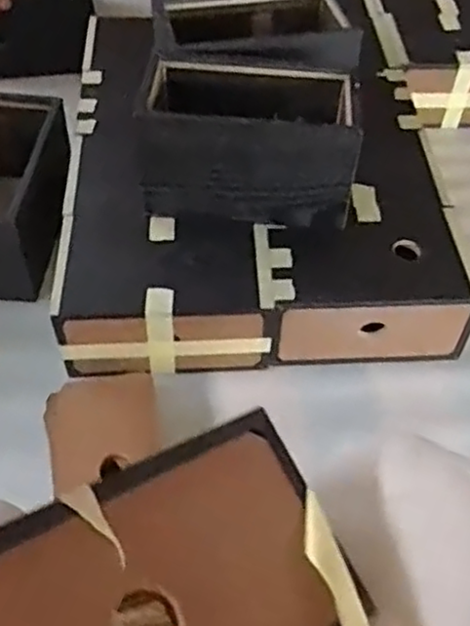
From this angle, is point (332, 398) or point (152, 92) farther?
point (332, 398)

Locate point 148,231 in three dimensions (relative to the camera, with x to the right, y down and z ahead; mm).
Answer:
(-90, -85, 728)

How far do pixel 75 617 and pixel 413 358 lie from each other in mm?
555

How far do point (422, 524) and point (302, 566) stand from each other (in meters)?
0.078

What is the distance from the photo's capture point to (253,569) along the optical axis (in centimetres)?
31.5

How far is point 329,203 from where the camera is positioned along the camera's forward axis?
0.713 meters

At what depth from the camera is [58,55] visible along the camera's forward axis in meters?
0.986

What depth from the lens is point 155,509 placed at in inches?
12.01

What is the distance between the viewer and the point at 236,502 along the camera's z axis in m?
0.328

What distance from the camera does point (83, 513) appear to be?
0.287 m

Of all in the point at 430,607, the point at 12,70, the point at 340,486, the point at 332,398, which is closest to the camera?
the point at 430,607

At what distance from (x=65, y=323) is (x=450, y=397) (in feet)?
1.337

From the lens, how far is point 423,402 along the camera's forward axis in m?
0.751

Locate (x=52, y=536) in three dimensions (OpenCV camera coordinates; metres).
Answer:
(-0.069, 0.085, 0.275)

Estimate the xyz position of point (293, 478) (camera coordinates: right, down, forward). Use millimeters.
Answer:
(30, 82, 354)

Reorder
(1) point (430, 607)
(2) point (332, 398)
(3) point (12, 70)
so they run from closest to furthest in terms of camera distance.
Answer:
(1) point (430, 607) < (2) point (332, 398) < (3) point (12, 70)

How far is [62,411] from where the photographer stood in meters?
0.670

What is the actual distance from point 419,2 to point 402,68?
0.626ft

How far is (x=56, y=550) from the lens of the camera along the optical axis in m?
0.272

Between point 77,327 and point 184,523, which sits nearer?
point 184,523

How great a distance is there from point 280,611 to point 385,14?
0.928 meters

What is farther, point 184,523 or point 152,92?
point 152,92

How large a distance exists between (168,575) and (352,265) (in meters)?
0.478
